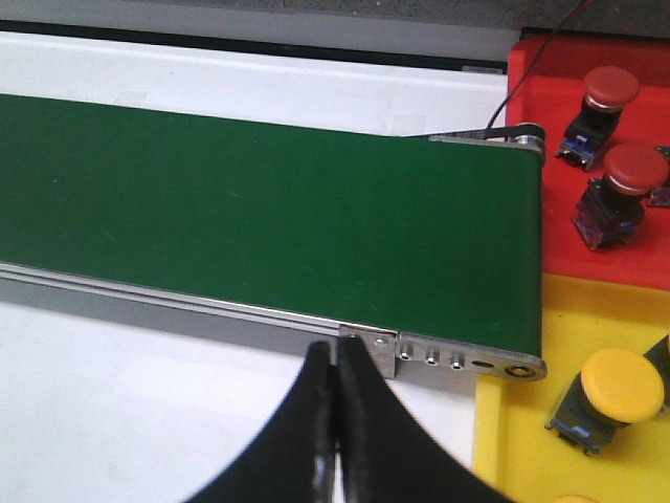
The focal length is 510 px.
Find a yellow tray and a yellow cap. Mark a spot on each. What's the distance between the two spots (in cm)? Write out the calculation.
Yellow tray: pixel (521, 458), depth ≈ 31.0 cm
Yellow cap: pixel (622, 385), depth ≈ 25.6 cm
Gap across the image ≈ 6.6 cm
Depth gap = 31.0 - 25.6 = 5.4 cm
Distance = sqrt(gap across the image^2 + depth gap^2) = sqrt(6.6^2 + 5.4^2) = 8.5 cm
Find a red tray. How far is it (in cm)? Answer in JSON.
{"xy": [548, 100], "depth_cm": 47.8}
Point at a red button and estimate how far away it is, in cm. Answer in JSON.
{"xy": [612, 86], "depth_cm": 37.2}
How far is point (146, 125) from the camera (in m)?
0.394
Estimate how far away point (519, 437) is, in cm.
31.7
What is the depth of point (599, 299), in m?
0.347
